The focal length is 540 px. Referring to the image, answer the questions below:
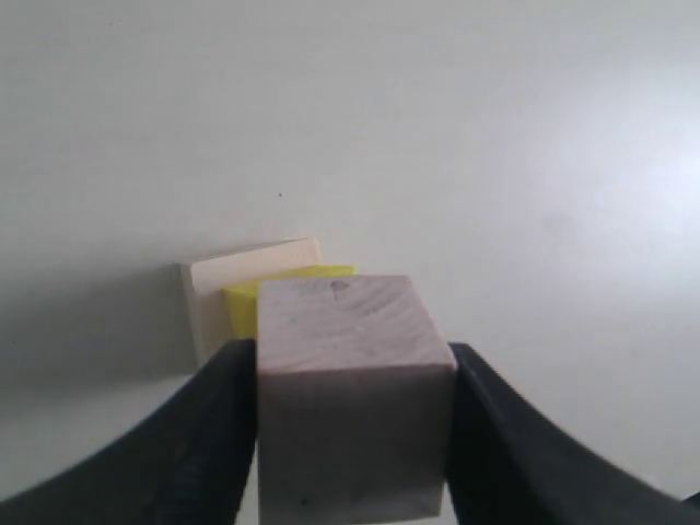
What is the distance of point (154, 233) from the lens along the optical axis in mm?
373

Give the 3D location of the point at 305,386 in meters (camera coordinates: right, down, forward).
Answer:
(-0.008, 0.027, 0.097)

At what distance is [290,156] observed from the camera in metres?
0.411

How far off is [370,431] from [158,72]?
357 millimetres

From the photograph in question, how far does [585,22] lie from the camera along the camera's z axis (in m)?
0.526

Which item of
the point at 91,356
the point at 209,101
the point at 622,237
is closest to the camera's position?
the point at 91,356

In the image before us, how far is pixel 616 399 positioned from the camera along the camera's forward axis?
1.722ft

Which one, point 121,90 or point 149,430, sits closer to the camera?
point 149,430

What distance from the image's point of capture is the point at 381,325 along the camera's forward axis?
11.2 centimetres

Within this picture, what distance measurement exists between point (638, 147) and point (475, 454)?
0.543m

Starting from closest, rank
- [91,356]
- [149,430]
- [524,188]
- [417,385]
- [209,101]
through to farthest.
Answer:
[149,430] < [417,385] < [91,356] < [209,101] < [524,188]

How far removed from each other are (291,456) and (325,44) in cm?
39.7

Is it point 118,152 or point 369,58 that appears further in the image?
point 369,58

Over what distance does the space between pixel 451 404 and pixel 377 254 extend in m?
0.331

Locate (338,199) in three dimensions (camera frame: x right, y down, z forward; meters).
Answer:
(-0.007, -0.031, 0.424)

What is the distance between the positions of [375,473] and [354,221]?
14.25 inches

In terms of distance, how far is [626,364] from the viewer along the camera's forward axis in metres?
0.531

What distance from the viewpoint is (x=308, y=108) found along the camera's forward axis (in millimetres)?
418

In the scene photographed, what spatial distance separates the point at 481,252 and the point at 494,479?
0.402m

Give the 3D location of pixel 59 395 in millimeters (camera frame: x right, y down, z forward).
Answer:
(-184, 100, 347)

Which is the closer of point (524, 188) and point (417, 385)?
point (417, 385)

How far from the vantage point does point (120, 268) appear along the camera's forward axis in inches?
14.32

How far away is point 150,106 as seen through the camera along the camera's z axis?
37.5 centimetres
